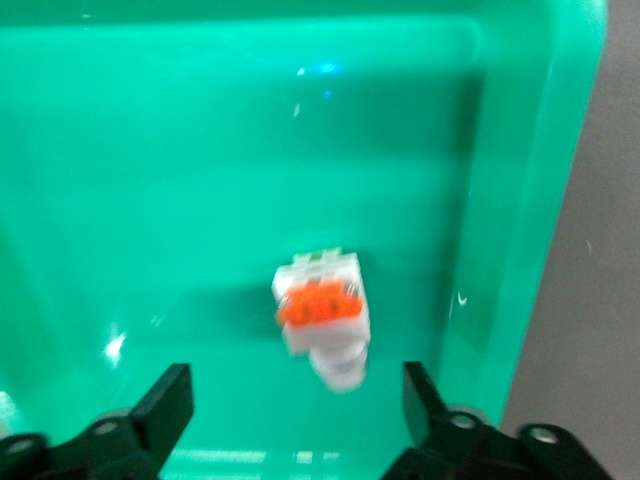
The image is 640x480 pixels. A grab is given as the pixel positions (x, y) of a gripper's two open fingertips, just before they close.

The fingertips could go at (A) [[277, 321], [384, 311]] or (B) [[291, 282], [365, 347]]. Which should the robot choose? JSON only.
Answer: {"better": "A", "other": "too_narrow"}

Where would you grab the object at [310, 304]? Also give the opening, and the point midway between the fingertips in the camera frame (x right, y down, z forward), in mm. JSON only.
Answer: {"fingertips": [[273, 323], [390, 303]], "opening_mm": 59, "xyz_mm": [4, 34, 191]}

